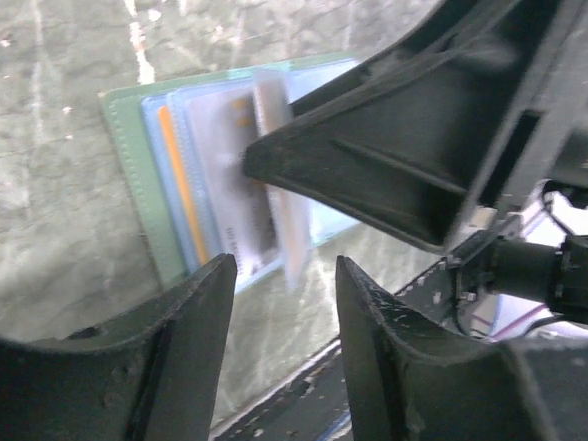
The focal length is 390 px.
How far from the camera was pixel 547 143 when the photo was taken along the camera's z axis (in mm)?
123

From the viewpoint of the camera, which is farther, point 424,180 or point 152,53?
point 152,53

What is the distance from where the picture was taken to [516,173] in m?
0.129

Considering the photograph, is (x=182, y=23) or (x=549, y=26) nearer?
(x=549, y=26)

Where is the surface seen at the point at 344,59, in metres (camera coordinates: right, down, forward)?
(0.031, -0.099, 0.239)

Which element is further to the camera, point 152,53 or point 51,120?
point 152,53

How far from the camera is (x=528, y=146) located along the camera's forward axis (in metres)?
0.124

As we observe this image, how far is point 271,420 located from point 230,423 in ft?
0.103

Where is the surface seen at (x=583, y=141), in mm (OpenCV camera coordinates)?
(99, -27, 130)

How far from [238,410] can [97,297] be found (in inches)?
4.11

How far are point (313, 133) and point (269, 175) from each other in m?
0.023

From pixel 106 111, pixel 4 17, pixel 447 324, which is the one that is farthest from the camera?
pixel 447 324

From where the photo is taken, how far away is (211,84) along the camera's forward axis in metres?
0.175

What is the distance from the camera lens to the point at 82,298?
0.149m

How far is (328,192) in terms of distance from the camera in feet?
0.477

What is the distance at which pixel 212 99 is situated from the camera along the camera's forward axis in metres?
0.175

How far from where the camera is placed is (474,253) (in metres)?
0.402

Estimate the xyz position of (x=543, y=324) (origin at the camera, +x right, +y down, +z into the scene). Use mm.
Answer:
(262, 109, 403)

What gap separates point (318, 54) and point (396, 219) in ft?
0.417

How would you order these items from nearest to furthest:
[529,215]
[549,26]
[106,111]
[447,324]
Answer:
1. [549,26]
2. [106,111]
3. [447,324]
4. [529,215]

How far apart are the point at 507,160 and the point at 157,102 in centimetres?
13.4

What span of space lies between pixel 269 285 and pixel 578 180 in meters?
0.150

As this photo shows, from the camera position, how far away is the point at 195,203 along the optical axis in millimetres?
177
